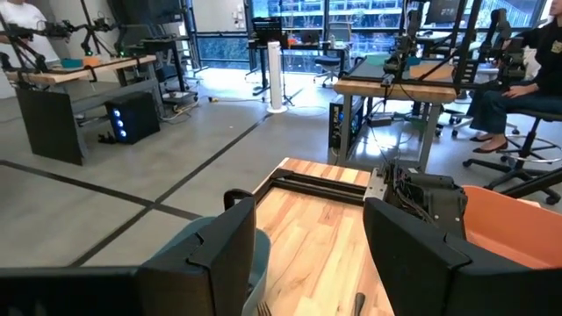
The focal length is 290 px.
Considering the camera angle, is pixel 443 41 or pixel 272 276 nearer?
pixel 272 276

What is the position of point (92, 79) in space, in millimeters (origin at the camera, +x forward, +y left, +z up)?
(2711, 1843, 784)

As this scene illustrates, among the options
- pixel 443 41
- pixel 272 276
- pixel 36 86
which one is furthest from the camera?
pixel 36 86

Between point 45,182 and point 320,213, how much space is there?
2.765m

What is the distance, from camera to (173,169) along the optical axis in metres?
2.580

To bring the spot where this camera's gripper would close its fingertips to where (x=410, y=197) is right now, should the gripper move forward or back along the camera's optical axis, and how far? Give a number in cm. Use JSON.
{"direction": "forward", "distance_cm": 30.0}

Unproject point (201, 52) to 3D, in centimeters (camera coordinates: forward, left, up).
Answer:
(524.6, 152.6, 201.1)

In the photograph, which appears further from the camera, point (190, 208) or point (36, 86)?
point (36, 86)

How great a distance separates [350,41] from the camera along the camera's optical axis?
4.126 m

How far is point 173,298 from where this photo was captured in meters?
0.044

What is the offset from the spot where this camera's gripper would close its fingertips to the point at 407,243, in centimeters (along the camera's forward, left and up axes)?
(-3.5, -2.3, -0.3)

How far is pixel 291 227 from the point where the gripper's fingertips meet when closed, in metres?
0.636

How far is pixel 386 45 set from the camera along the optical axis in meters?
4.341

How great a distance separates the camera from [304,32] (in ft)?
13.111

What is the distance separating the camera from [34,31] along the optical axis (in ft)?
8.487

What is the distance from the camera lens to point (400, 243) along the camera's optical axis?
78mm

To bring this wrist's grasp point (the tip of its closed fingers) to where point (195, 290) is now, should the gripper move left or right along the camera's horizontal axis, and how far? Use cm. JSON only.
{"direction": "left", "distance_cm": 2.6}

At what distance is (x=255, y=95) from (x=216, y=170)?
2133mm

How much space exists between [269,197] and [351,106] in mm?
1416

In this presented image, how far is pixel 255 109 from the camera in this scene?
387.5cm

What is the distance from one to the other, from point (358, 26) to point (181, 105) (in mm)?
2904

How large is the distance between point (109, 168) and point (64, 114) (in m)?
0.619

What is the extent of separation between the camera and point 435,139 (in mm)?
2985

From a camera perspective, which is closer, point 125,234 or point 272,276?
point 272,276

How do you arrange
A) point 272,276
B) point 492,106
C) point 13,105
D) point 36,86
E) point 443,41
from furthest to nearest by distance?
point 13,105
point 36,86
point 443,41
point 492,106
point 272,276

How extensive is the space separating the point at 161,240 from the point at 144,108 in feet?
6.059

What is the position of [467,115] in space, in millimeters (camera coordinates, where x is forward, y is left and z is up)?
(3173, -2068, 510)
